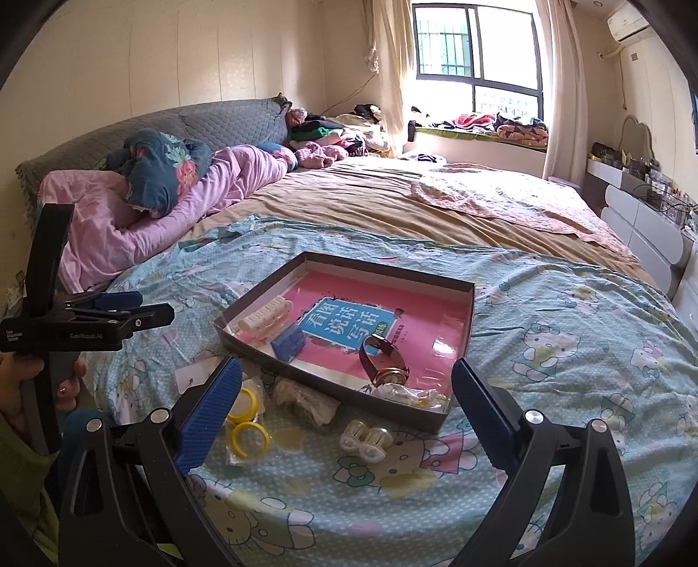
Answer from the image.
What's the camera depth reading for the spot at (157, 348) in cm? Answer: 32.6
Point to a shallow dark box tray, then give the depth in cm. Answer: (331, 385), 24.7 cm
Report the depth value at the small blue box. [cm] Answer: 30.7
